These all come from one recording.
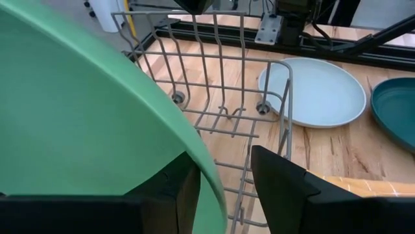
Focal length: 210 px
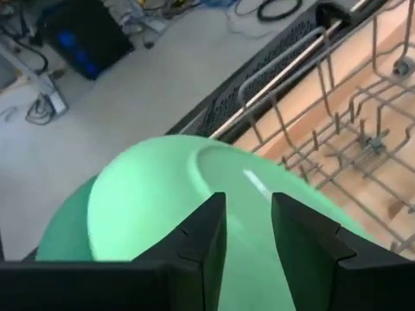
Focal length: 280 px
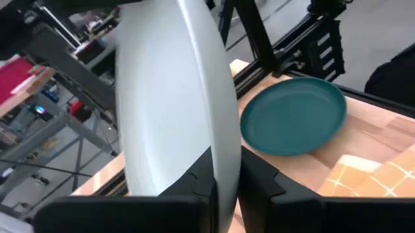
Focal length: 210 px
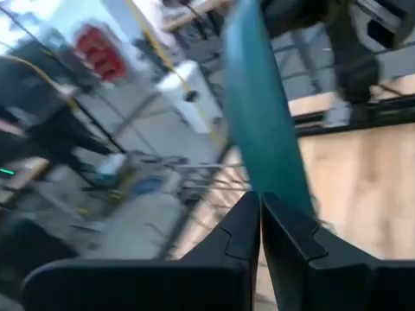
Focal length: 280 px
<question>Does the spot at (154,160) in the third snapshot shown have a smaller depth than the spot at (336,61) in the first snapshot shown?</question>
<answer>yep</answer>
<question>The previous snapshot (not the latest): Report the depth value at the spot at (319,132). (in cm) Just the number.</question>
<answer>38.5</answer>
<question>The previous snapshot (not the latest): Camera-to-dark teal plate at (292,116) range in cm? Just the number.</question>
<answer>44.3</answer>
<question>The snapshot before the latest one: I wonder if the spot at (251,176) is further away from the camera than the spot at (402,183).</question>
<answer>nope</answer>
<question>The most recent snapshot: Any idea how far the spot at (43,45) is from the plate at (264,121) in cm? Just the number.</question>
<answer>293.2</answer>
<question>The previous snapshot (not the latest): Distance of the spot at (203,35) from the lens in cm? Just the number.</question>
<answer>7.1</answer>
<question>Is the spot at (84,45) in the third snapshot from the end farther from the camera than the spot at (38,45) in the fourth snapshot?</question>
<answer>nope</answer>
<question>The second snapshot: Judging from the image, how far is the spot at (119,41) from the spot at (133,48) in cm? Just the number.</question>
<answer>13.8</answer>
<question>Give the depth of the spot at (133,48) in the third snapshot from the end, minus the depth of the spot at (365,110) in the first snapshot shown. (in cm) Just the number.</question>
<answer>196.4</answer>
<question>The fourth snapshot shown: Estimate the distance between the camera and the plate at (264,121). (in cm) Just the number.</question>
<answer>10.8</answer>
